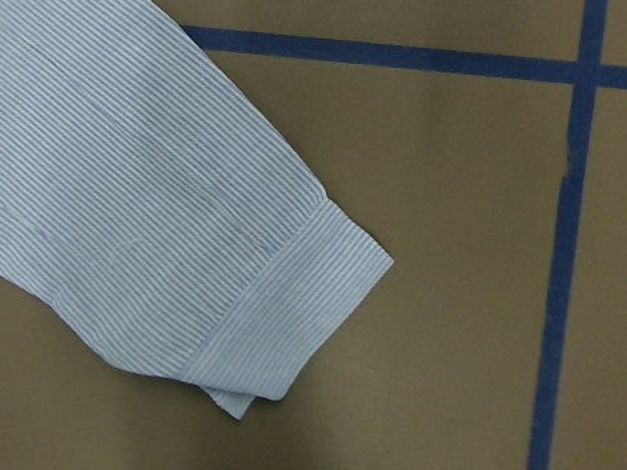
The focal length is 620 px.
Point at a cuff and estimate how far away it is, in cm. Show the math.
Location: (322, 273)
Edge pixels: (225, 389), (358, 228)
Apparent span = √((358 − 225)² + (389 − 228)²) = 209 px
Actual span ≈ 9.4 cm
Depth = focal length × actual span / apparent span = 620 × 9.4 / 209 = 27.9 cm
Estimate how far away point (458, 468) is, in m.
0.282
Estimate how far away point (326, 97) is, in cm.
28.0
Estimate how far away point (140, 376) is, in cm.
29.2
